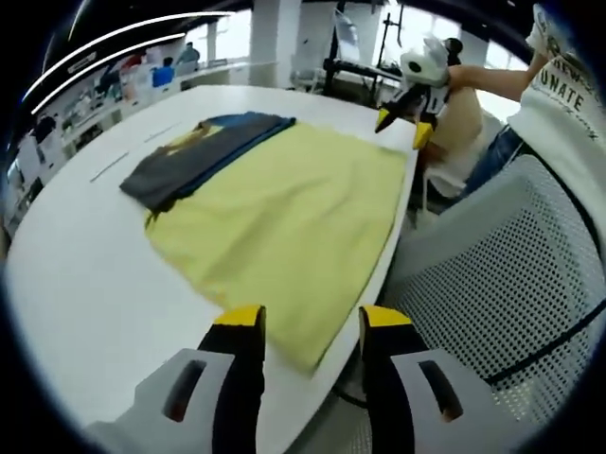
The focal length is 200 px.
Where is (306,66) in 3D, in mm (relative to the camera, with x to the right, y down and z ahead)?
(-112, -3524, 3522)

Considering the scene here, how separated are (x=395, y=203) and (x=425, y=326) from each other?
0.165 meters

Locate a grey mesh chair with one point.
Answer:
(502, 274)

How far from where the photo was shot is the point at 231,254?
0.171m

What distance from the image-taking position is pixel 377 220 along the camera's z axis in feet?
0.719

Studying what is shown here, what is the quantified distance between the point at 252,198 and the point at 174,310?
14.7cm

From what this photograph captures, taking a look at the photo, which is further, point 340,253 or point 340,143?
point 340,143

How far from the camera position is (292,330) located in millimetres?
135

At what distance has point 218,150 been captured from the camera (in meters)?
0.289

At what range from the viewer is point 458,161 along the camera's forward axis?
64.1 centimetres

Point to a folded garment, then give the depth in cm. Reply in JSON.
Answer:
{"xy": [194, 156], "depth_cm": 27.6}

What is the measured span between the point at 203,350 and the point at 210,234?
0.458 ft

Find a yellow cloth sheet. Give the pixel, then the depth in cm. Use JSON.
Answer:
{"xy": [284, 218], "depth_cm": 20.9}

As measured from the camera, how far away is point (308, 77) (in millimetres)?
2698

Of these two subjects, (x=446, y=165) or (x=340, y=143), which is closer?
(x=340, y=143)

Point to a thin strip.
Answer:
[108,167]

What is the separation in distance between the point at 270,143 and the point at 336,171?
0.431 feet

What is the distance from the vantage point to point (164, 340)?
109 millimetres

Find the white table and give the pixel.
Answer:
[76,284]

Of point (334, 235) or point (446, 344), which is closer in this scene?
point (446, 344)

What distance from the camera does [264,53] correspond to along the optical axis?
2928 millimetres

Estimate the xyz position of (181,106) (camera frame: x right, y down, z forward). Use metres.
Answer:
(-0.490, -0.441, 0.545)
